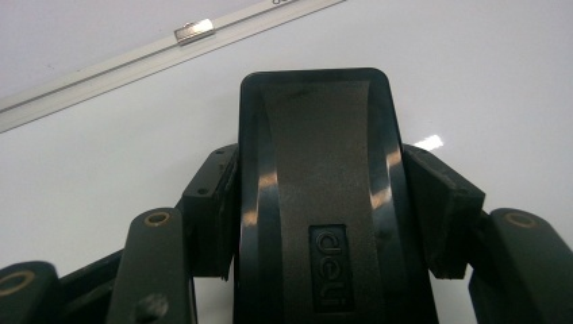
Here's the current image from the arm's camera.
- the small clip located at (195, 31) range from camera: 5.6 inches
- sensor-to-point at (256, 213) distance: 3.1 inches
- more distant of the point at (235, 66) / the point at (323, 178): The point at (235, 66)
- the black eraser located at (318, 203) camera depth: 3.1 inches
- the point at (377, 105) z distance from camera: 3.6 inches
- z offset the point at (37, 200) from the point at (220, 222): 1.9 inches
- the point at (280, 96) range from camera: 3.7 inches
